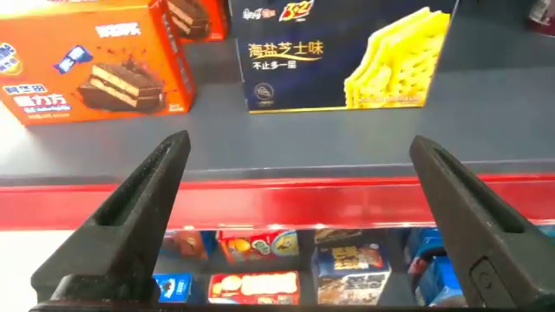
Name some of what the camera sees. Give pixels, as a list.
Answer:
- dark cracker box (347, 56)
- orange cake box (87, 69)

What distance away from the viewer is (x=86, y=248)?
69mm
